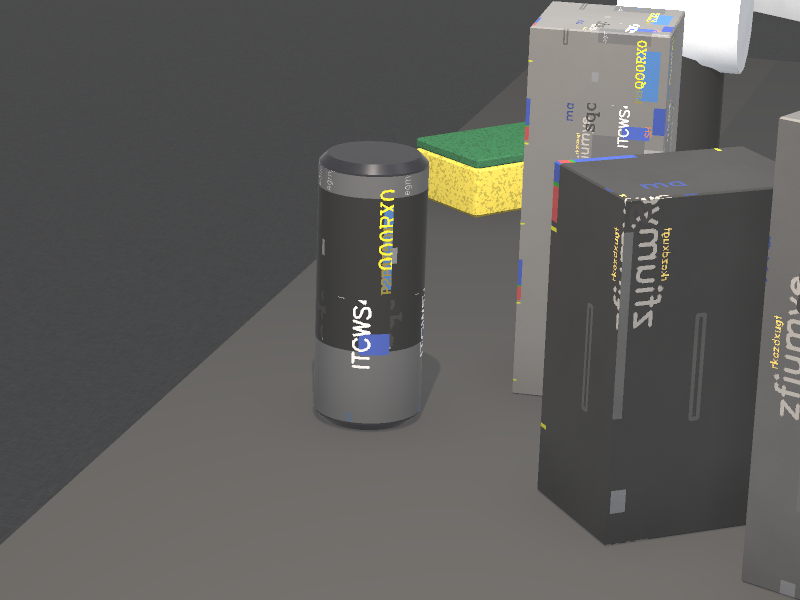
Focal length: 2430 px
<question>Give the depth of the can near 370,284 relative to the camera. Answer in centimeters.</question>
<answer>116.0</answer>
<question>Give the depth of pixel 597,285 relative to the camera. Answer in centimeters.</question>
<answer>104.4</answer>
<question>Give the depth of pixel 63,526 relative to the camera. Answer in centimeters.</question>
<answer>106.3</answer>
